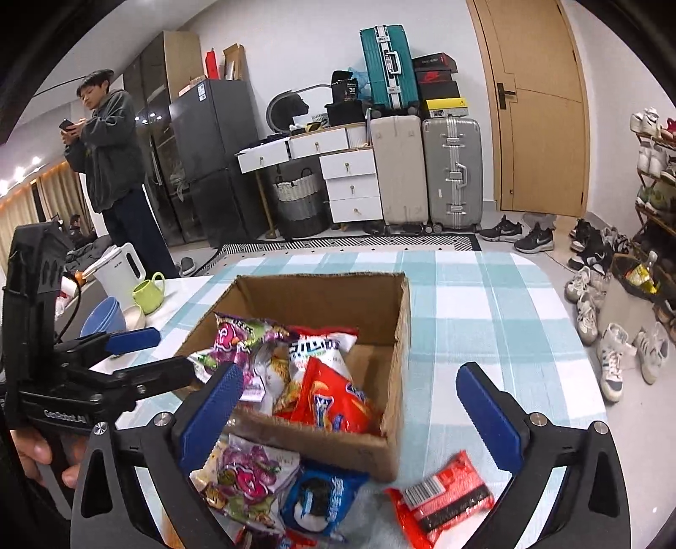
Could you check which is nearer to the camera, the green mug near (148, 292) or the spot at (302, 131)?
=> The green mug near (148, 292).
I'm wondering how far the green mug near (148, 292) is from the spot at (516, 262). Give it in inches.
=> 38.4 in.
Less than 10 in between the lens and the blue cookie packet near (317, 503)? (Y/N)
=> Y.
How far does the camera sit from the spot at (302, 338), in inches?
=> 9.3 in.
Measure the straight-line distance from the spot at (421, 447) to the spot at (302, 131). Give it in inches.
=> 73.0 in.
